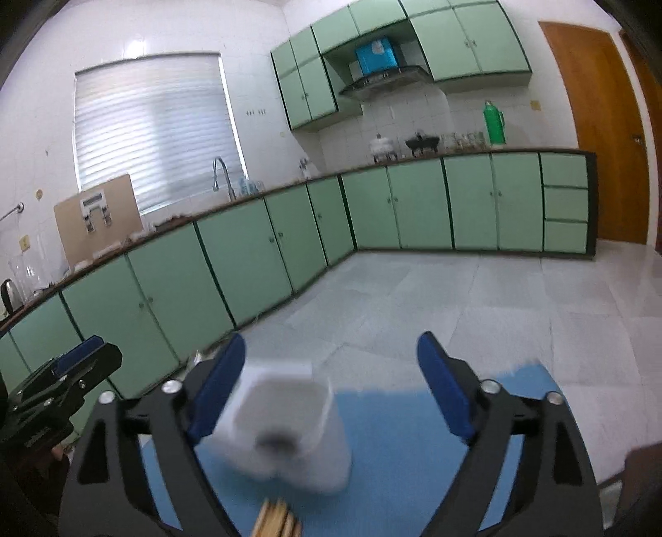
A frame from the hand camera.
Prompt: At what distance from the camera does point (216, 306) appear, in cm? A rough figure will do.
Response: Close to 138 centimetres.

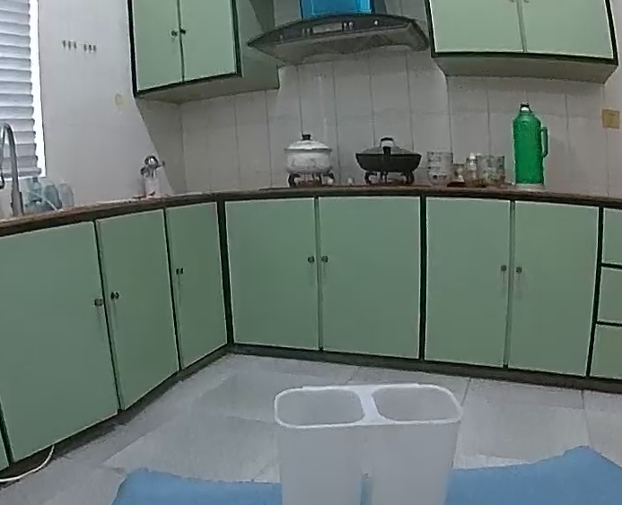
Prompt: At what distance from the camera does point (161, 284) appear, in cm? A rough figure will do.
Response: Close to 210 centimetres.

